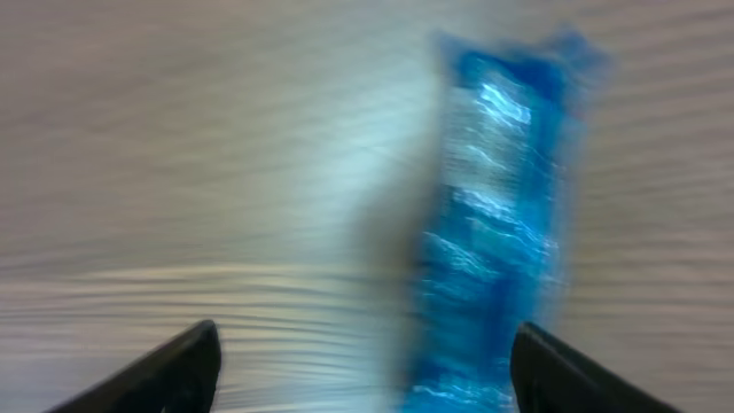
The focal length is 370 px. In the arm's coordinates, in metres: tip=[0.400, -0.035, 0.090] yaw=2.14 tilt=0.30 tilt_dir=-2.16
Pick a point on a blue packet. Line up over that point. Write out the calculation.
Blue packet: pixel (490, 282)
Going straight down, the gripper lands at: (387, 243)
Offset right in the image ~ 0.052 m
Offset up in the image ~ -0.017 m
Image right, in the arm's axes = (cos(yaw), sin(yaw)) = (cos(2.14), sin(2.14)) = (-0.539, 0.842)
Image up, in the arm's axes = (-sin(yaw), cos(yaw)) = (-0.842, -0.539)
Move = offset right * image right + offset up * image up = 0.052 * (-0.539, 0.842) + (-0.017) * (-0.842, -0.539) = (-0.014, 0.053) m
Target = tip + move = (0.400, -0.035) + (-0.014, 0.053) = (0.386, 0.018) m
Distance to move = sqrt((-0.014)**2 + 0.053**2) = 0.055 m
Lined up before the move (within 0.02 m)? 0.055 >= 0.02, so no
